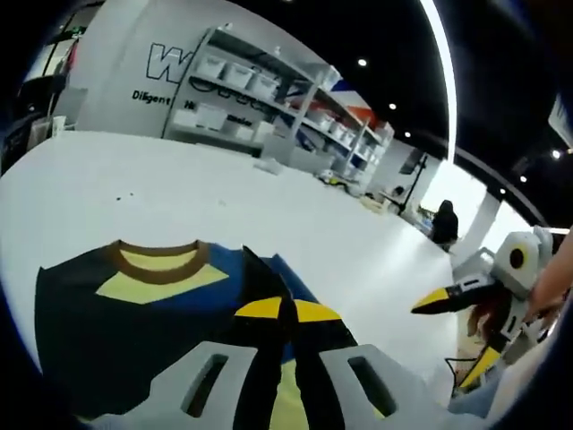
how far between the surface at [166, 130] and the surface at [371, 222]
Report lengths in feet. Number only. 6.4
how far between the surface at [278, 244] and the surface at [271, 113]
Report lengths in feet. Number only. 9.3
how far between the surface at [372, 153] and the surface at [159, 142]
Report lengths in feet. Number only. 14.5
